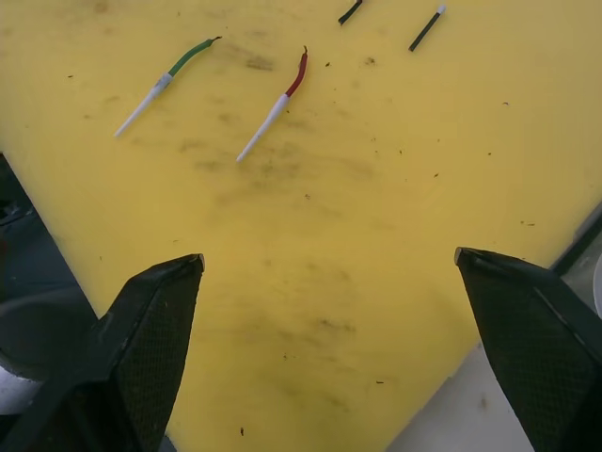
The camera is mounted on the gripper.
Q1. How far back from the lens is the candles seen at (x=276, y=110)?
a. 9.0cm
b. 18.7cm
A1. b. 18.7cm

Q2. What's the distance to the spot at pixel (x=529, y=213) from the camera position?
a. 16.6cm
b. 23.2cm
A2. a. 16.6cm

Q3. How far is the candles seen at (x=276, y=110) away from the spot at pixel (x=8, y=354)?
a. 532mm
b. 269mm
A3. b. 269mm

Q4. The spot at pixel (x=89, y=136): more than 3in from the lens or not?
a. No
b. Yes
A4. b. Yes

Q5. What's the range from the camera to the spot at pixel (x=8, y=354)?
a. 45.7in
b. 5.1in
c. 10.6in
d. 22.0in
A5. c. 10.6in

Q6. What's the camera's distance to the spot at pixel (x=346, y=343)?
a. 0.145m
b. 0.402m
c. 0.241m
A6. a. 0.145m

